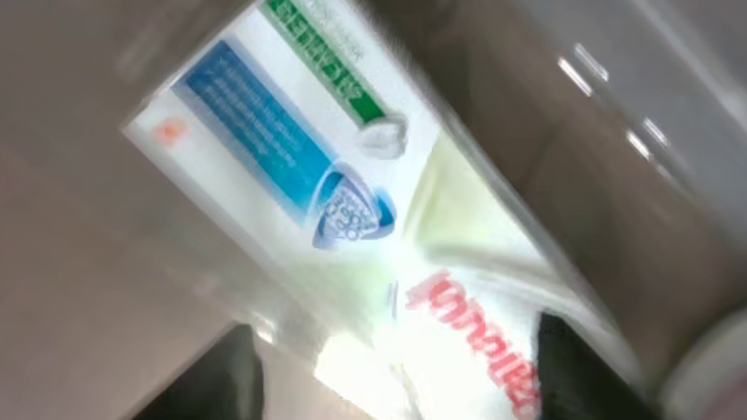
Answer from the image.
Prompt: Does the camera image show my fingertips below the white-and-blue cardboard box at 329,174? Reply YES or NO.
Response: YES.

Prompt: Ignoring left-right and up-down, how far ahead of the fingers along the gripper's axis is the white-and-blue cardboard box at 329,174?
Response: Approx. 28 millimetres.

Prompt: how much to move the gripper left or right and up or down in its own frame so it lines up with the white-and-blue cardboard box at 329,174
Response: 9 millimetres left / 21 millimetres up.

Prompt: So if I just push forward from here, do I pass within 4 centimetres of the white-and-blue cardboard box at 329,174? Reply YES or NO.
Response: YES

